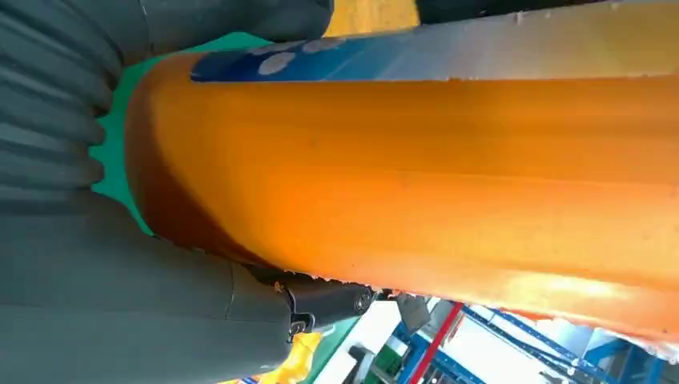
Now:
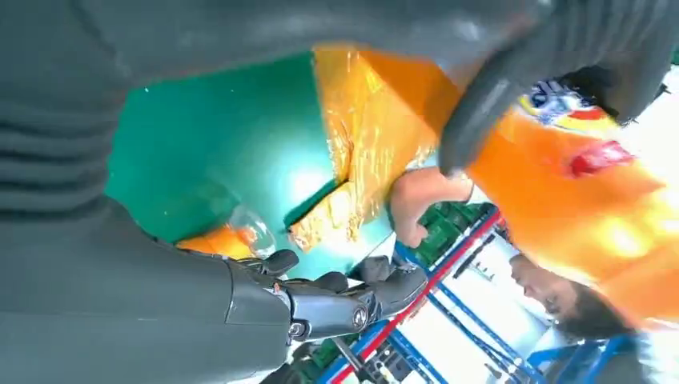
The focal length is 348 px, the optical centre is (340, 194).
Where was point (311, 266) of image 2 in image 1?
hidden
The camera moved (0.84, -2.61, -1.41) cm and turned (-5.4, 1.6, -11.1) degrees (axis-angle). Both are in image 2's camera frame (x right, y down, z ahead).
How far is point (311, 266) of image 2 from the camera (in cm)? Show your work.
In image 1: hidden, so can't triangulate
Estimated depth ≈ 66.6 cm
